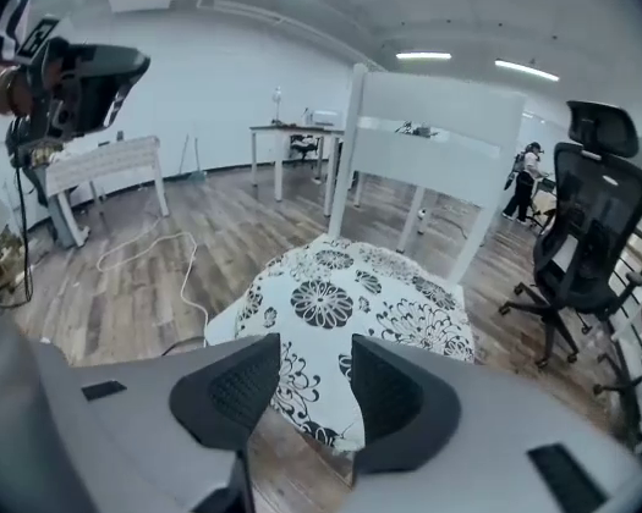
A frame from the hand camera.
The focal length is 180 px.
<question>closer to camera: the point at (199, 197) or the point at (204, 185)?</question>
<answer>point at (199, 197)</answer>
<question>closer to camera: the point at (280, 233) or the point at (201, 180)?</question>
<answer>point at (280, 233)</answer>
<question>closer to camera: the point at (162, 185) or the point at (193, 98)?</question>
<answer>point at (162, 185)</answer>
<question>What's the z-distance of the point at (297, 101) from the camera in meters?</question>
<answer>3.20</answer>
